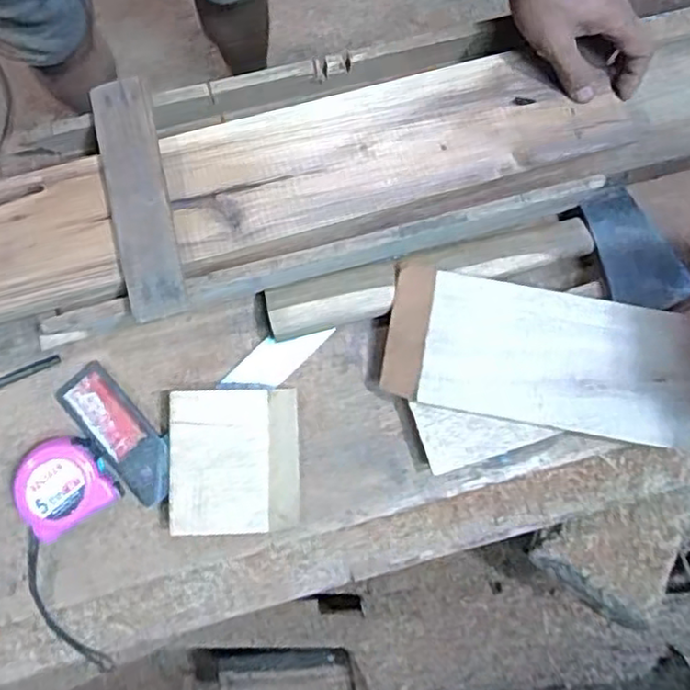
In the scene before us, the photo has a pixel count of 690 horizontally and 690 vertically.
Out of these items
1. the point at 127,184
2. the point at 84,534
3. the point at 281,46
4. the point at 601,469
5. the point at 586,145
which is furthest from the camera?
the point at 281,46

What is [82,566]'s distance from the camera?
573 mm

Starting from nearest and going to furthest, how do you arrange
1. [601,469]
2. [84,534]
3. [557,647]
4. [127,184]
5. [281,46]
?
[127,184], [84,534], [601,469], [557,647], [281,46]

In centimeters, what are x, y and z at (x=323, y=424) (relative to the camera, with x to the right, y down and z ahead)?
(-2.0, 5.9, 59.5)

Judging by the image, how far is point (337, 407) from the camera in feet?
1.96

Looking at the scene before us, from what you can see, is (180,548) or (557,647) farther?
(557,647)

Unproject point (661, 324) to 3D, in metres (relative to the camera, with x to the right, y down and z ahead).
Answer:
(0.249, -0.024, 0.551)

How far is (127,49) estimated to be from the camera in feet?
3.89

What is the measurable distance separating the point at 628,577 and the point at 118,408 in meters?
0.54

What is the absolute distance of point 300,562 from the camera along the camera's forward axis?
60.5 centimetres

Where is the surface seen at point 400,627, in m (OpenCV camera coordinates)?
(0.070, 0.369, 1.050)

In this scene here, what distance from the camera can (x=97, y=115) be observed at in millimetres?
475

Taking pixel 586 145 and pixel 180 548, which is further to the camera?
pixel 180 548

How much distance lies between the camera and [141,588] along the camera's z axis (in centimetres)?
57.9

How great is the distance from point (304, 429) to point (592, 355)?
242mm

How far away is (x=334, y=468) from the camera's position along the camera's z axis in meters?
0.59

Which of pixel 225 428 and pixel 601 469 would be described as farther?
pixel 601 469

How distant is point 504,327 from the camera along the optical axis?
0.55 m

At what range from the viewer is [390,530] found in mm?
614

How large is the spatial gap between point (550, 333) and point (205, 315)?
0.953ft

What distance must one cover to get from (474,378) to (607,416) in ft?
0.35

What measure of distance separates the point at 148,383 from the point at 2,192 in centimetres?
20.1

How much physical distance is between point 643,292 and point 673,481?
0.18 metres
